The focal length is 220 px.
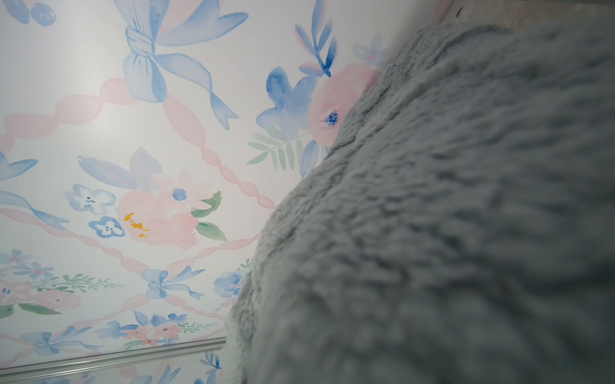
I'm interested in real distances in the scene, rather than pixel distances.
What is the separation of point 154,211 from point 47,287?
351mm

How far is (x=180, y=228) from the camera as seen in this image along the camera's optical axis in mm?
493

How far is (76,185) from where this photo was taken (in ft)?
1.24

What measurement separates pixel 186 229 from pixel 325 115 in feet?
1.27

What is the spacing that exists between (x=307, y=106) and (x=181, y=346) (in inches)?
37.77

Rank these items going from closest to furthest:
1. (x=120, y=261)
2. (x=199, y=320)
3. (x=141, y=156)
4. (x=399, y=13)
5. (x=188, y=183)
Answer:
(x=399, y=13) → (x=141, y=156) → (x=188, y=183) → (x=120, y=261) → (x=199, y=320)

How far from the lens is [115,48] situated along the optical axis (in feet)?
0.91

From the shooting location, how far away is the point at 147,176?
399 mm

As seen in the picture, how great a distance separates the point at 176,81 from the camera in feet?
1.04

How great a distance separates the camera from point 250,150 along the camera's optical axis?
16.22 inches

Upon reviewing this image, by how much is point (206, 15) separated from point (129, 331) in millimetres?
880

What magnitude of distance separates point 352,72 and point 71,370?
3.774ft

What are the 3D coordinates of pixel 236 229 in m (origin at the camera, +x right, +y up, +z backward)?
(-0.143, -0.086, -0.533)

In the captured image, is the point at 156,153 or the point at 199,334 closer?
the point at 156,153

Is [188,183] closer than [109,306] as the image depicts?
Yes

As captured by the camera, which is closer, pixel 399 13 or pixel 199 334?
pixel 399 13

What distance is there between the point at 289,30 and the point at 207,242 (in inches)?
18.04

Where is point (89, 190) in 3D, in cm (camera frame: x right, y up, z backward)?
(-37.1, 0.3, -39.0)

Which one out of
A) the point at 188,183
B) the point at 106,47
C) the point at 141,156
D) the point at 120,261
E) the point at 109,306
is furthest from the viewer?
the point at 109,306

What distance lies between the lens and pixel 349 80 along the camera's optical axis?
369mm

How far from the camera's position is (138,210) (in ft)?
1.44

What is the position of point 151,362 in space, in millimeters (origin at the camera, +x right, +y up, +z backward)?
(-524, -585, -792)

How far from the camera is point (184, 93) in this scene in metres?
0.33
